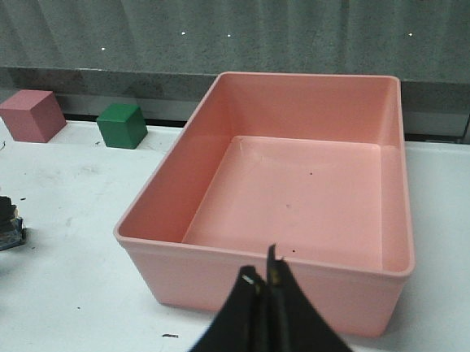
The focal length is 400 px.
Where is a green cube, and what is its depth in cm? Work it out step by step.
Position in the image: (122, 125)
Endpoints: (98, 126), (145, 126)
Size in the image = 145 - 98 = 47 px
Real size ≈ 6.8 cm
Distance = focal length × real size / size in the image = 400 × 6.8 / 47 = 57.9 cm
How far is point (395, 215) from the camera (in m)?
0.375
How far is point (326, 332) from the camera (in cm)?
7.8
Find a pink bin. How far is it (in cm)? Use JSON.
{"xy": [288, 160], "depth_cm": 56.0}
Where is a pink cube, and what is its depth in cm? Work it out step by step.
Position in the image: (31, 114)
Endpoints: (19, 91), (47, 141)
Size in the image = √((47 - 19)² + (141 - 91)²) = 57 px
Real size ≈ 9.2 cm
Distance = focal length × real size / size in the image = 400 × 9.2 / 57 = 64.6 cm
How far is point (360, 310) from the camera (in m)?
0.324
